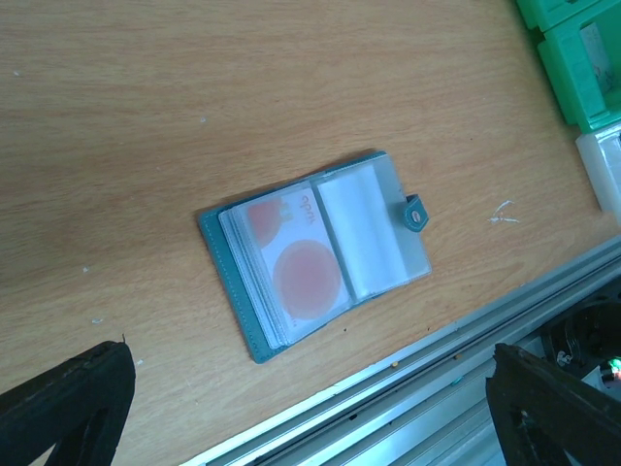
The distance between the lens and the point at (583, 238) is 44.6 centimetres.
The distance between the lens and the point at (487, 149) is 37.7 centimetres.
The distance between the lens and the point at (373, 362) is 29.3 centimetres.
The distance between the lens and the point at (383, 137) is 31.5 centimetres.
